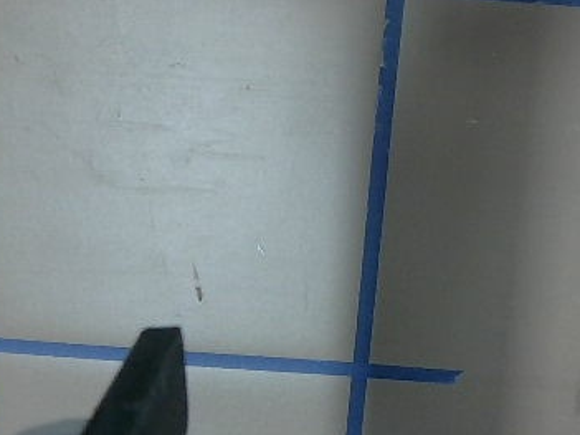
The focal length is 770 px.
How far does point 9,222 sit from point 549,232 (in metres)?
0.323

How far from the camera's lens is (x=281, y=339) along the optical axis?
0.493 metres

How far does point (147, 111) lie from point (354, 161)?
0.400 feet

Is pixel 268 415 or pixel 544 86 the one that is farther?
pixel 268 415

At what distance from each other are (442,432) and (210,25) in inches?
11.57

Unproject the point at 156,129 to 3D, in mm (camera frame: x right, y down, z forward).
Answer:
(-77, -51, 453)

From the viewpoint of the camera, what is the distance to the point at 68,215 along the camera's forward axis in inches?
18.74

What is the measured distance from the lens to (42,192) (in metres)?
0.472

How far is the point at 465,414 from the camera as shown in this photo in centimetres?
49.9

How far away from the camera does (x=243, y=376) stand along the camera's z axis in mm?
504

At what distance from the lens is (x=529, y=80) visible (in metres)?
0.422

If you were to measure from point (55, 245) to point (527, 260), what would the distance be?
0.285m

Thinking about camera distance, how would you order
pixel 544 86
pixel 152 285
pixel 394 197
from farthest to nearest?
pixel 152 285, pixel 394 197, pixel 544 86

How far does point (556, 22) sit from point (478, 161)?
89 millimetres

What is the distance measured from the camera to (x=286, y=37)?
16.81 inches

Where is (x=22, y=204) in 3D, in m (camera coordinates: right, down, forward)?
(-0.158, -0.009, 0.476)

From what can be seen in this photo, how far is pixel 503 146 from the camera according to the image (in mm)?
437

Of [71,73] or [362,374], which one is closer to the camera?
[71,73]

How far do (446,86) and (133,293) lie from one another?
228mm

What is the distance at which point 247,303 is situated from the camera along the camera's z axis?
48.6 centimetres

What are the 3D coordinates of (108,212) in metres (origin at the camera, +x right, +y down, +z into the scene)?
(-0.107, -0.004, 0.473)

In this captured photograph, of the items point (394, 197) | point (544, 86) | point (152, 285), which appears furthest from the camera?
point (152, 285)

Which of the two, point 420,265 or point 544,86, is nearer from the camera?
point 544,86
